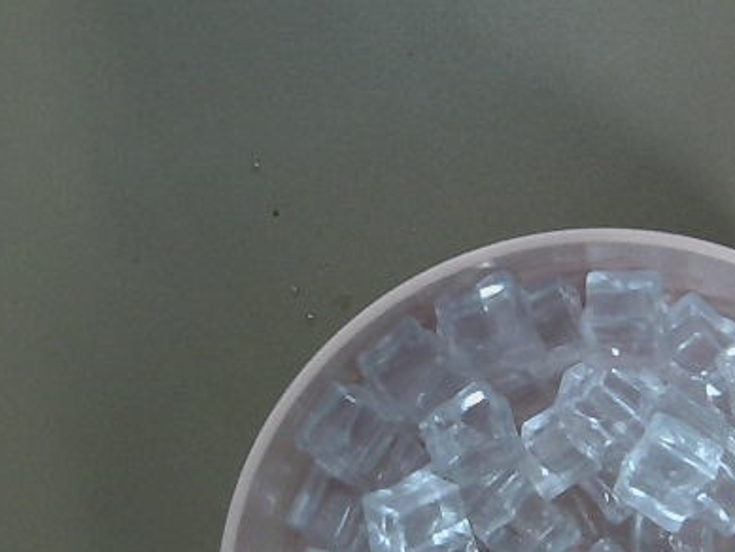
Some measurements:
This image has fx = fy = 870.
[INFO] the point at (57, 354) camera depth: 337 mm
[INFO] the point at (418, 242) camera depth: 317 mm
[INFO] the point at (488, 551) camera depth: 268 mm
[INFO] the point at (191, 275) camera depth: 329 mm
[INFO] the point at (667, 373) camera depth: 245 mm
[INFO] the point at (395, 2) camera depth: 317 mm
